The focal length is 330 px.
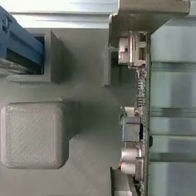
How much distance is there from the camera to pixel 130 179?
146mm

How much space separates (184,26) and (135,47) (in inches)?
6.52

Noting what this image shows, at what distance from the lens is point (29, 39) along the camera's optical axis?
21.2 cm

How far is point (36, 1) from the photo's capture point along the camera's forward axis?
11.49 inches

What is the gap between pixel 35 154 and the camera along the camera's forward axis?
0.468 feet

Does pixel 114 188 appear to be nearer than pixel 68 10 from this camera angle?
Yes

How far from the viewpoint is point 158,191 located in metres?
0.287

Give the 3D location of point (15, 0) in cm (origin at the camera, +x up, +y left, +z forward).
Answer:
(8.5, 7.2, 29.3)

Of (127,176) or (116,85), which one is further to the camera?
(116,85)

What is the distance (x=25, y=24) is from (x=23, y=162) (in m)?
0.178

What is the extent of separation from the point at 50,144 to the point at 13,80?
118 millimetres

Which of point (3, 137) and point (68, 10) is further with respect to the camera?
point (68, 10)

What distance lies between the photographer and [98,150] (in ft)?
0.928

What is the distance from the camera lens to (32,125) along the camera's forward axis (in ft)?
0.469

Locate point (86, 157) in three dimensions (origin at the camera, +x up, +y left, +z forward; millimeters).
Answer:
(-52, 10, 283)

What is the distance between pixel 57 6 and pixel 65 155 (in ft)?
0.586

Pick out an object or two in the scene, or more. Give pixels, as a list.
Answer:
- gpu (138, 107)

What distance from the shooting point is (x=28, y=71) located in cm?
24.1
